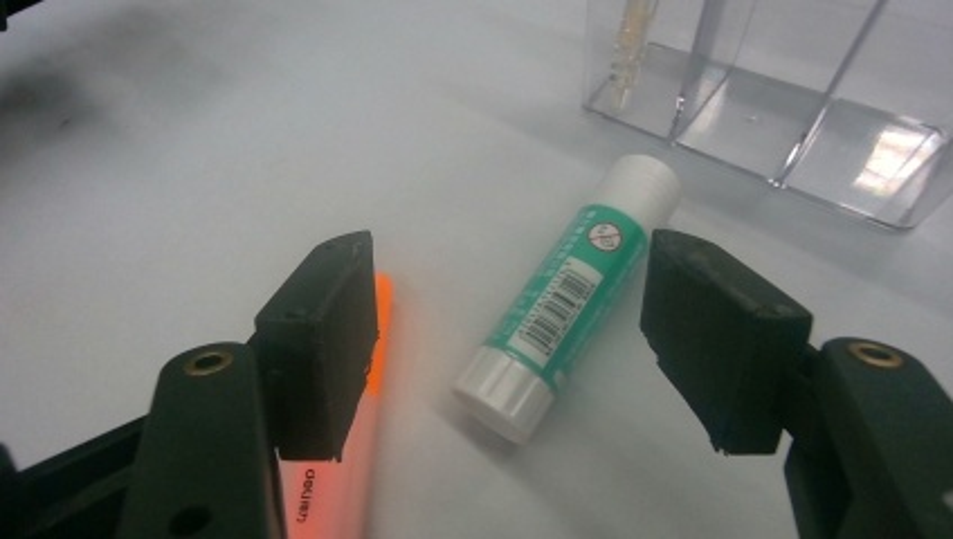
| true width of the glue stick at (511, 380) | 2 cm |
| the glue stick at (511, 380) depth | 12 cm |
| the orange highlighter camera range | 12 cm |
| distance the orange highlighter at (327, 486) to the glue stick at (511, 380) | 5 cm |
